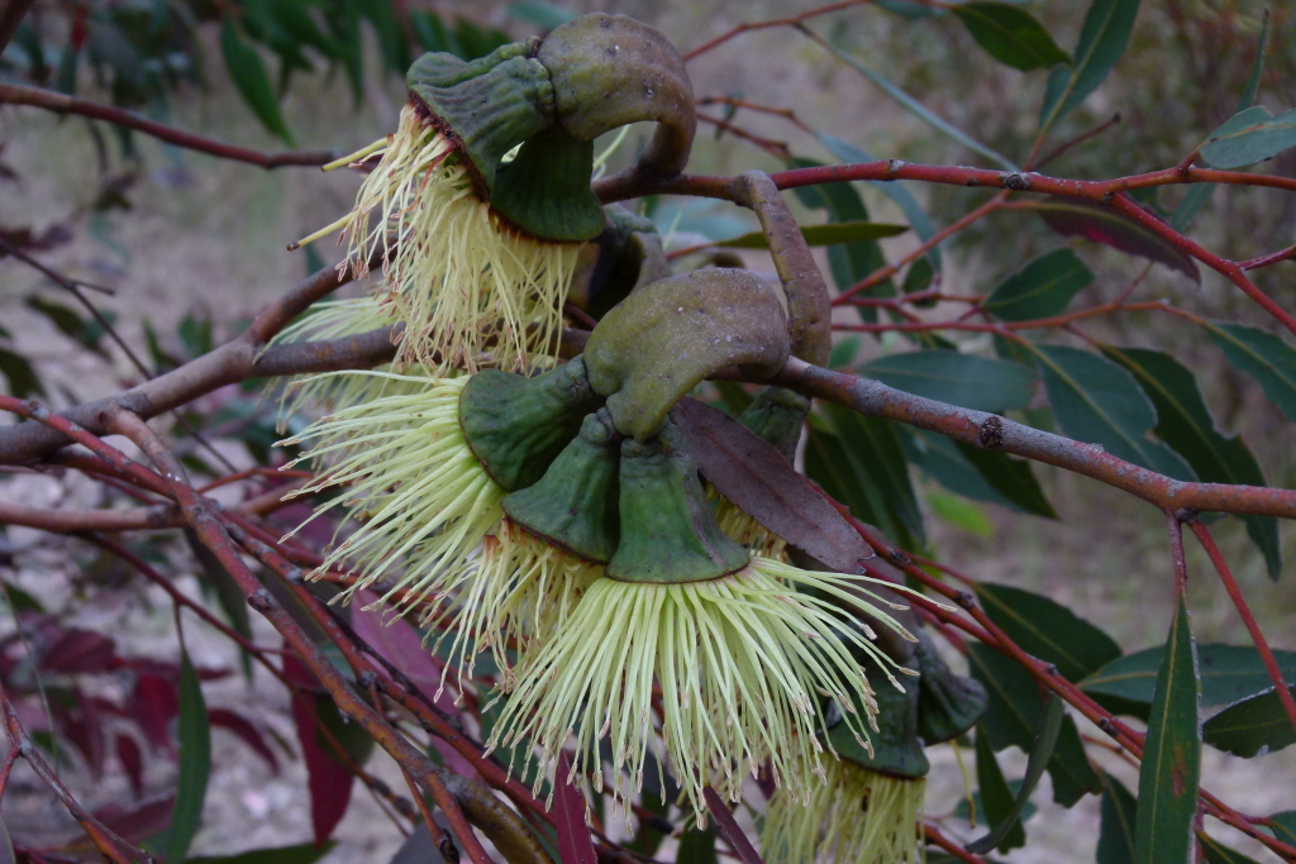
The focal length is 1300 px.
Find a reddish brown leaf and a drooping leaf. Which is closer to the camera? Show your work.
Reddish brown leaf: at (767, 487), depth: about 19.1 cm
Drooping leaf: at (1197, 434), depth: about 27.8 cm
Compare the depths: 19.1 < 27.8
Closer: reddish brown leaf
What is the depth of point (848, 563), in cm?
18.2
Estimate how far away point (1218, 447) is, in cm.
27.5
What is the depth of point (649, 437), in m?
0.183
